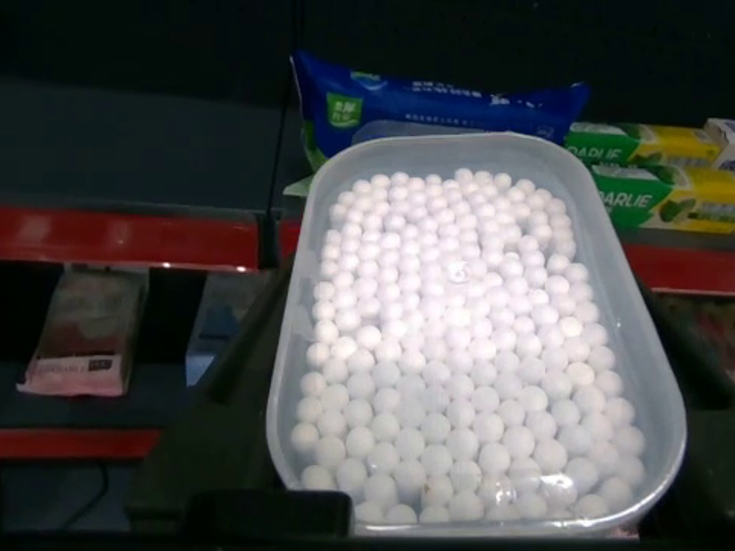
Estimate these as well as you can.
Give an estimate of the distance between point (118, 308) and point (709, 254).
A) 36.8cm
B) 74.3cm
B
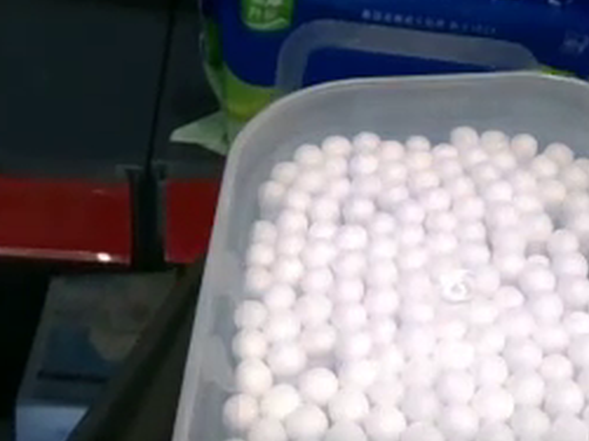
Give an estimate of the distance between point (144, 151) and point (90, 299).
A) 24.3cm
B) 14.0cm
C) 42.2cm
C
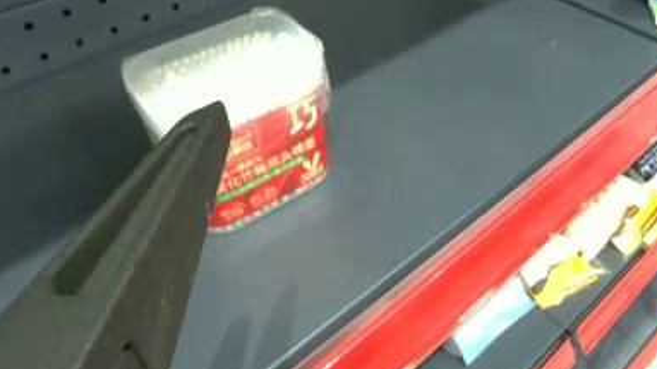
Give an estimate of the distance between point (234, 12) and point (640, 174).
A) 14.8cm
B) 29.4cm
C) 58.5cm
C
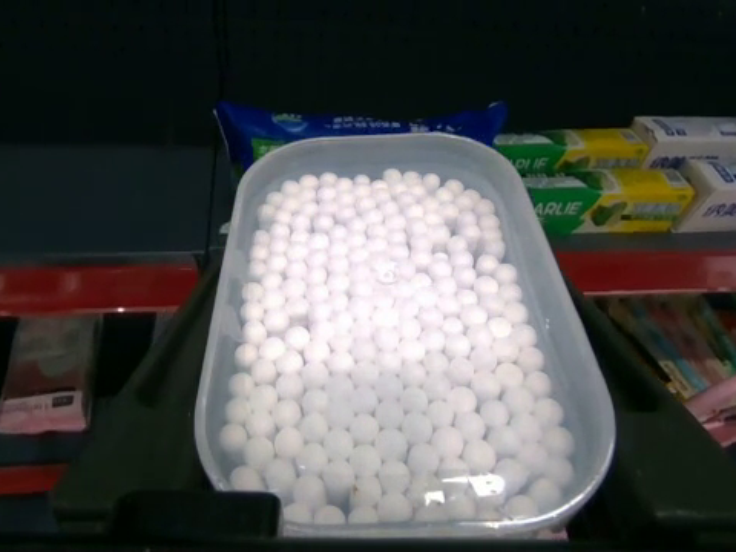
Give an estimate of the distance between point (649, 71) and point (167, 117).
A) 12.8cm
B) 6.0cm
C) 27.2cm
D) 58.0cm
D
